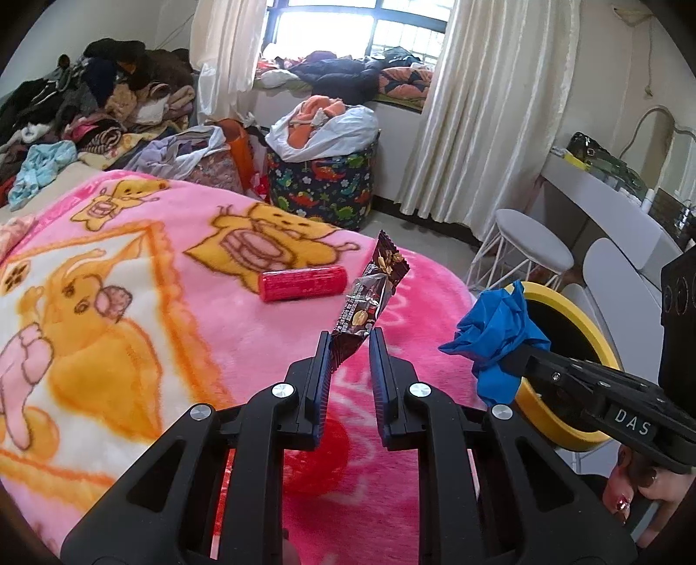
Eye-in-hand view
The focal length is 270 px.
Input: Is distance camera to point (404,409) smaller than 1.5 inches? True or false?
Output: False
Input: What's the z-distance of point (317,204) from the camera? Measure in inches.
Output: 45
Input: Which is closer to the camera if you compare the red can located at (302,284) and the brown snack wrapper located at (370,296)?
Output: brown snack wrapper
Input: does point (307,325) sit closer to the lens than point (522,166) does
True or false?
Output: True
